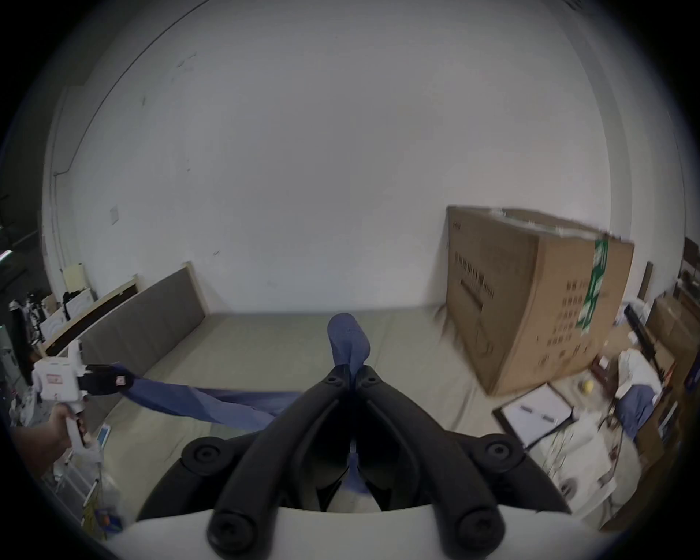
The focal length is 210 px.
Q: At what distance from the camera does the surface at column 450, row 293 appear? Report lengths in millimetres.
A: approximately 913 millimetres
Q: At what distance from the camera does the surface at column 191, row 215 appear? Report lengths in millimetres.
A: approximately 993 millimetres
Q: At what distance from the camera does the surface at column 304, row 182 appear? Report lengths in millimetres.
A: approximately 864 millimetres
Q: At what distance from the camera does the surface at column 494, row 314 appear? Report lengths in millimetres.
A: approximately 483 millimetres
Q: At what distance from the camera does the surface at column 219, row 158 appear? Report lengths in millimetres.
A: approximately 841 millimetres
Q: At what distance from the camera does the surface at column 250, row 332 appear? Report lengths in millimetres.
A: approximately 965 millimetres
